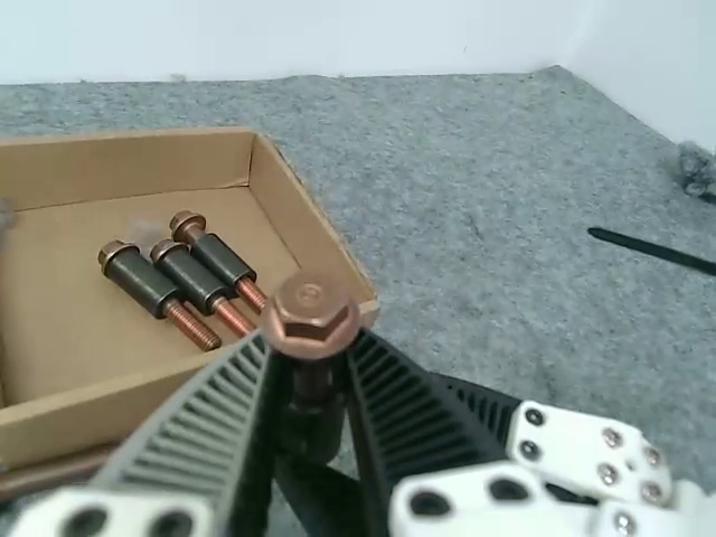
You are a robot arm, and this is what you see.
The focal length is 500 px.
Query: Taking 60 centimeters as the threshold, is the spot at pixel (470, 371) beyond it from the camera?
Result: no
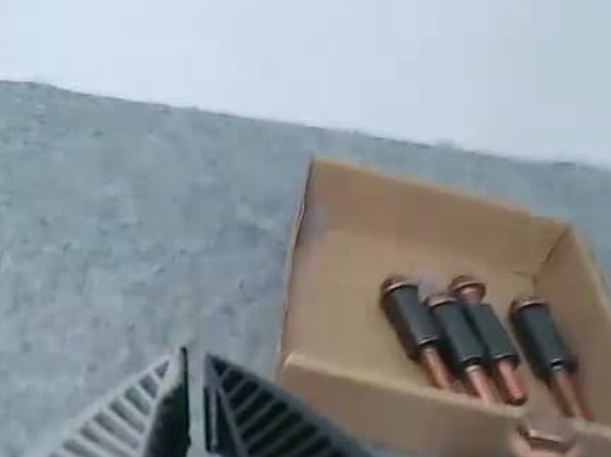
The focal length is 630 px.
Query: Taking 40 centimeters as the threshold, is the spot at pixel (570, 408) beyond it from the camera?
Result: no
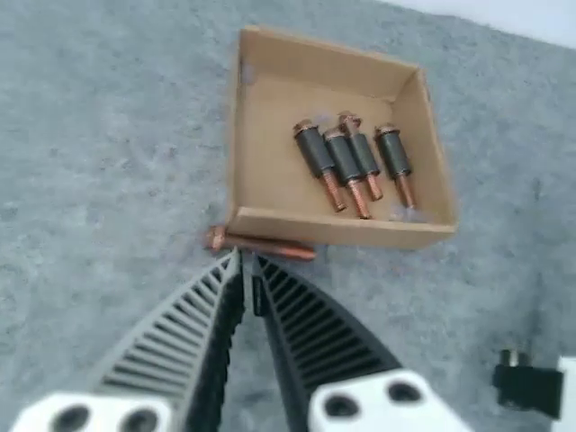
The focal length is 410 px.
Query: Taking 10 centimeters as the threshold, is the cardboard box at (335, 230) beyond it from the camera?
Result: yes
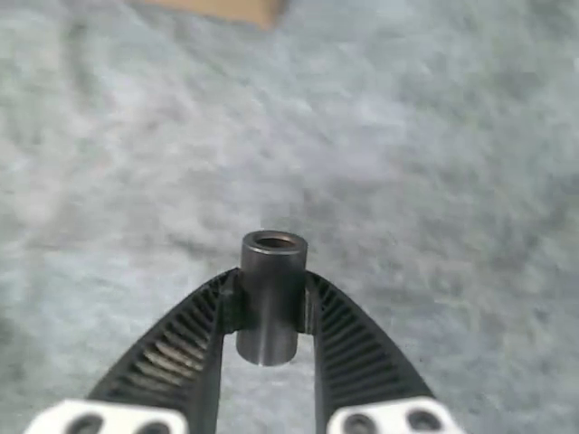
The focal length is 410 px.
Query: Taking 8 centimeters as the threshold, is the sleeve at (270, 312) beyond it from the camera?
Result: yes
